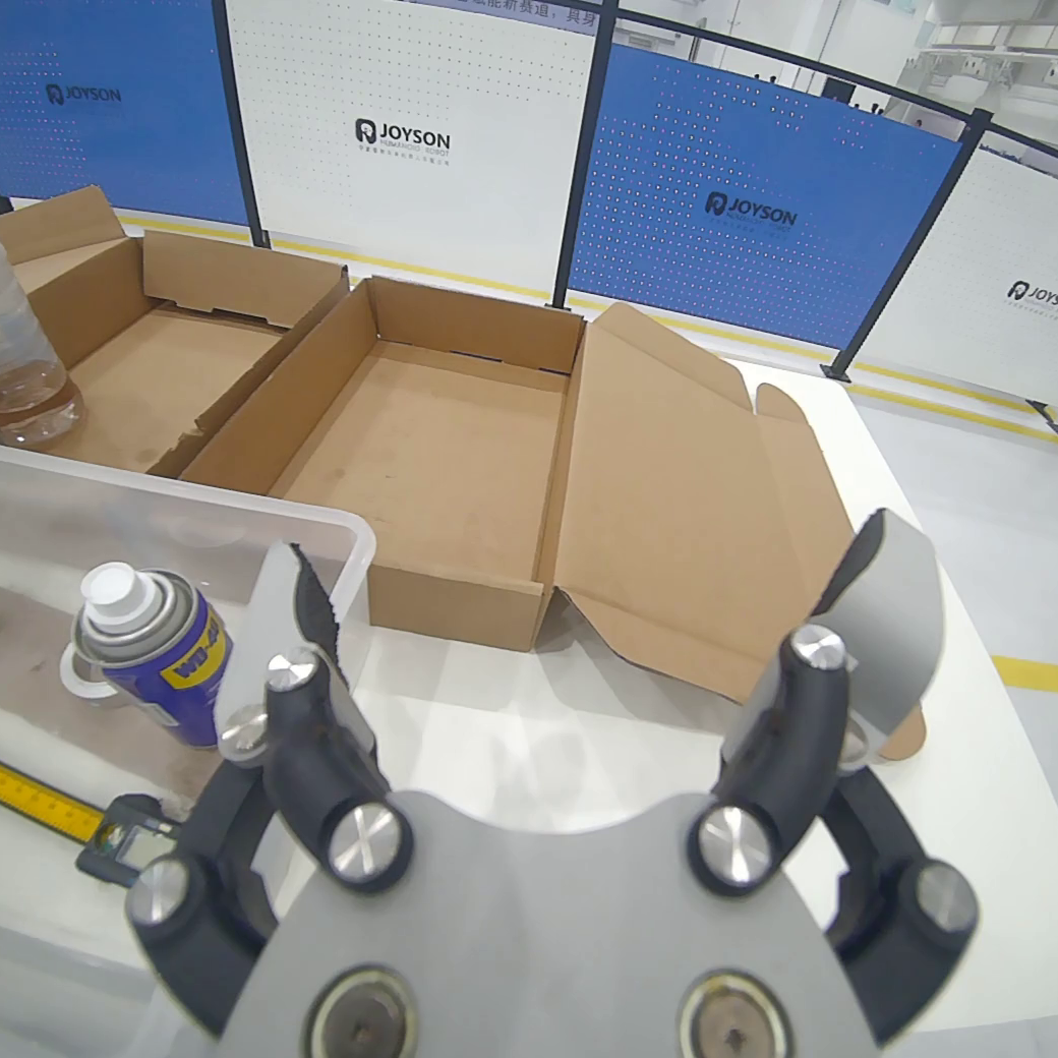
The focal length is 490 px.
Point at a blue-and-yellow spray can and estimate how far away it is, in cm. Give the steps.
Location: (160, 645)
Edges: (124, 694), (202, 594)
Size in pixels = √((202 - 124)² + (694 - 594)²) = 127 px
True size ≈ 4.6 cm
Depth = focal length × true size / size in pixels = 490 × 4.6 / 127 = 17.7 cm
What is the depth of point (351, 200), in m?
2.150
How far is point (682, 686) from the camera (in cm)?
29.9
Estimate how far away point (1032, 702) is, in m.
1.260
